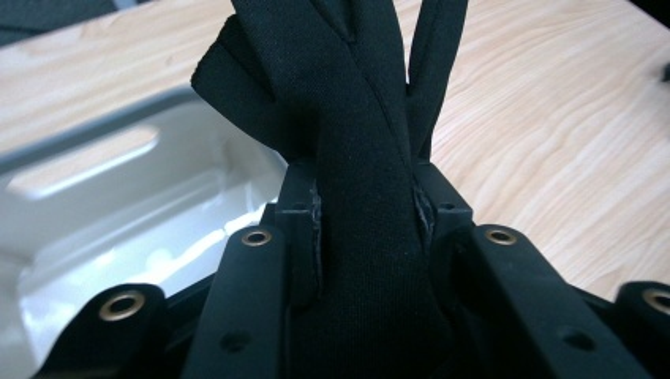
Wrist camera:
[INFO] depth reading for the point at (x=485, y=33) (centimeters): 40.3
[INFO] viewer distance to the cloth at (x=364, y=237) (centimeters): 8.8
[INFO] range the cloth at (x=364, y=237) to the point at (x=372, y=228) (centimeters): 0.3
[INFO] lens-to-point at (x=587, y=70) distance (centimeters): 39.3
